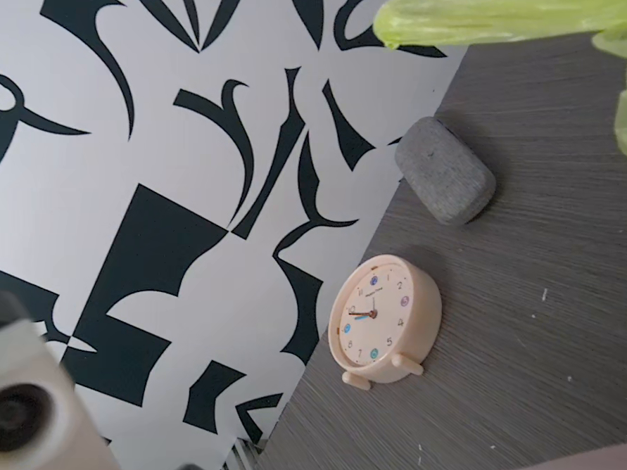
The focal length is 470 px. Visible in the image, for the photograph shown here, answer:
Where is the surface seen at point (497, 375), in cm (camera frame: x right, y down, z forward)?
(14.4, 10.9, 42.1)

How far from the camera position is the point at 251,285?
65.9 cm

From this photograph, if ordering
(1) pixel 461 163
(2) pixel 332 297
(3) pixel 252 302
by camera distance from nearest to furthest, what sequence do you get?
(1) pixel 461 163
(3) pixel 252 302
(2) pixel 332 297

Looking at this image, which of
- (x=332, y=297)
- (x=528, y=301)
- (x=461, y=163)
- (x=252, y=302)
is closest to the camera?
(x=528, y=301)

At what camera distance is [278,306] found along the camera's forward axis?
0.682m

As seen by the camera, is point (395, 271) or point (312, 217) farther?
point (312, 217)

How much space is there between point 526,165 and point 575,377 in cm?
19.2

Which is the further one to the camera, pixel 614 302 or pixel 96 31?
pixel 96 31

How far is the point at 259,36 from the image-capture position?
60.7 cm

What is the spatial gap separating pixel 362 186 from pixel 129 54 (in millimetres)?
353

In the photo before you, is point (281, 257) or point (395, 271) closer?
point (395, 271)

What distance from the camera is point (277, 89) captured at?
0.629m

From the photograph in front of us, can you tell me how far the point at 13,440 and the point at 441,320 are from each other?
0.435m

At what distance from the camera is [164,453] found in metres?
0.641

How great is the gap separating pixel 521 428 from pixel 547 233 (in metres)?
0.152

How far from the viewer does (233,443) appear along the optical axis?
68.8 centimetres

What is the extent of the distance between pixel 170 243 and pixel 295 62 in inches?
10.59

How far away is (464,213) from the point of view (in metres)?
0.500

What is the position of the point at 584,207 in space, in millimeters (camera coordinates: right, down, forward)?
(204, -17, 430)

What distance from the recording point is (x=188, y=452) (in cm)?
65.9

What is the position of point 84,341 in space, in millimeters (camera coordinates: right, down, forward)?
(-301, 130, 565)

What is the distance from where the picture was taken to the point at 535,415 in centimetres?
38.4

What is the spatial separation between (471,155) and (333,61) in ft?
0.763
